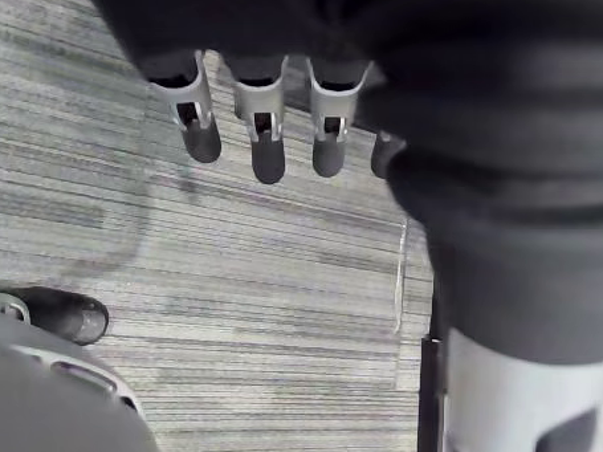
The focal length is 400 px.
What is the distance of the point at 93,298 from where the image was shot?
0.51 meters

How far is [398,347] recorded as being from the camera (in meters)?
0.69

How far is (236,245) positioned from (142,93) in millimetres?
240

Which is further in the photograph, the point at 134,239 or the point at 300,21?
the point at 134,239

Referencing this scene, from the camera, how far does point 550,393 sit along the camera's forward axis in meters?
0.07

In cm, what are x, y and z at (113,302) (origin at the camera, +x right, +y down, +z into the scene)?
(-23.8, 9.7, 51.9)

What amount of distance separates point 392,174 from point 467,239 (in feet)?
0.07

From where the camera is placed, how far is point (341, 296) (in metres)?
0.65

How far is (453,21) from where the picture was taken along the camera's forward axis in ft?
0.18

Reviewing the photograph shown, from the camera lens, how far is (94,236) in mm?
512

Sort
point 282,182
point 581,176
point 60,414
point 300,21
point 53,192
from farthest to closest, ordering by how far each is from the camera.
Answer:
point 282,182 > point 53,192 > point 60,414 > point 300,21 > point 581,176

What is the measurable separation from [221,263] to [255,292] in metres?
0.07

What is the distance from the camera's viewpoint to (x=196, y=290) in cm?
55.9

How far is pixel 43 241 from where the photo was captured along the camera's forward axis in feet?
1.62

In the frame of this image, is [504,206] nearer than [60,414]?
Yes

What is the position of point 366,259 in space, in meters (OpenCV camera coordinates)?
(0.109, 0.056, 0.666)

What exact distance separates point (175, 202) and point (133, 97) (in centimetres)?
14.6

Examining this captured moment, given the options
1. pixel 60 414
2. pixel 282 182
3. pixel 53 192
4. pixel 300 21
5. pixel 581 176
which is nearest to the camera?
pixel 581 176

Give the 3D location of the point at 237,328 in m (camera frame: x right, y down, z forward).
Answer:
(-0.091, 0.147, 0.583)

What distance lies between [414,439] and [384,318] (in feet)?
0.75

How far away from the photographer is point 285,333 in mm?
612

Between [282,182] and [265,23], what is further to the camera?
[282,182]

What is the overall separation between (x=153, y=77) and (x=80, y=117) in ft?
1.51
